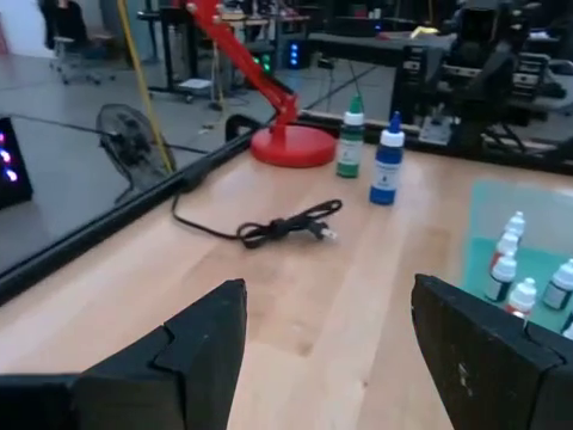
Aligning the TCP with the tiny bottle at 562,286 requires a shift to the right.
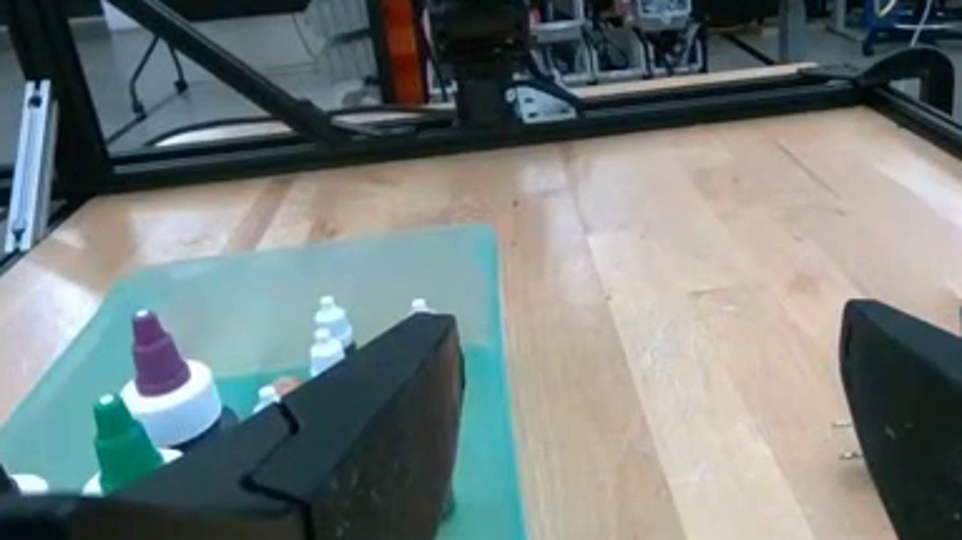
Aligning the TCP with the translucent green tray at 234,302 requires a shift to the left.
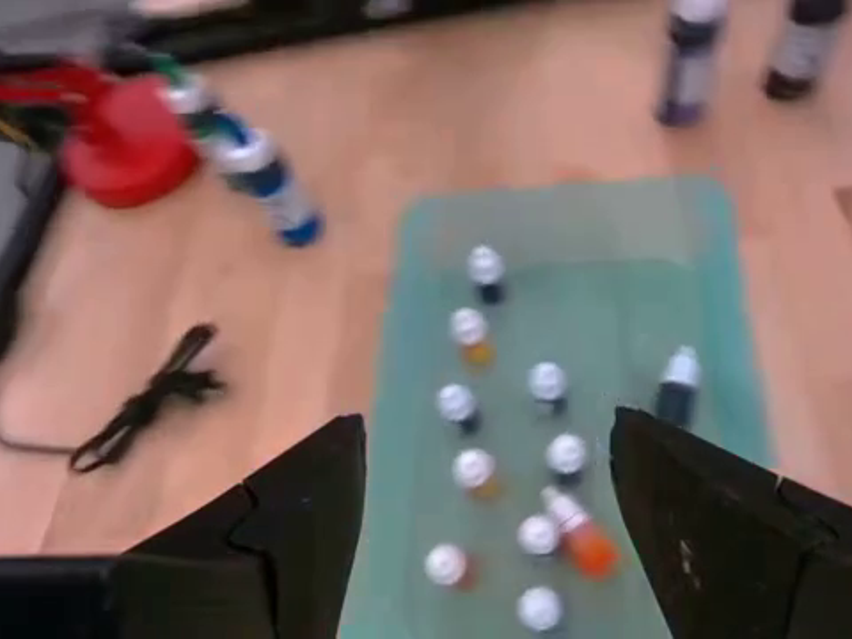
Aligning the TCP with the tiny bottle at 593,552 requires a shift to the right.
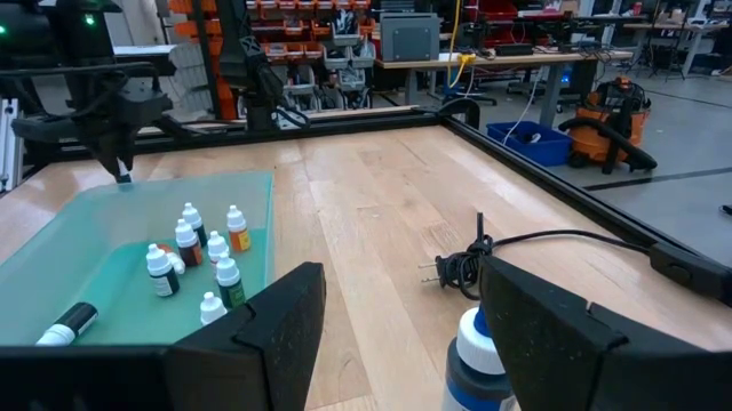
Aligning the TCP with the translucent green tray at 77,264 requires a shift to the left.
